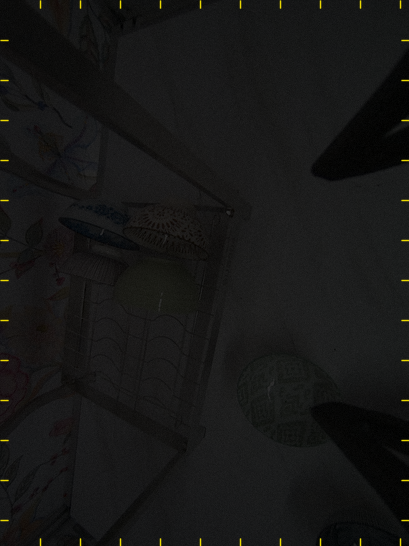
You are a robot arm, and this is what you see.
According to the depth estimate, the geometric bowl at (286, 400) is 12.5 inches from the camera.
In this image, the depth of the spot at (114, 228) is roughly 12.8 inches.
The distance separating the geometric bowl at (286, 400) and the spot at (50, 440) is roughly 22.1 inches.
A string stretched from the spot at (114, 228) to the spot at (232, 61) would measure 11.9 inches.
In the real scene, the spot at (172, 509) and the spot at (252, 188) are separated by 24.0 inches, point to point.
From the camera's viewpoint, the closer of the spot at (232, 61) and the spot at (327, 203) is the spot at (327, 203).
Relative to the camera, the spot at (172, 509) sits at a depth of 16.1 inches.
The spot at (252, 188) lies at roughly 14.1 inches from the camera.
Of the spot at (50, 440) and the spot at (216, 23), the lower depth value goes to the spot at (216, 23).
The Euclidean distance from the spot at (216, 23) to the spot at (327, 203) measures 12.8 inches.
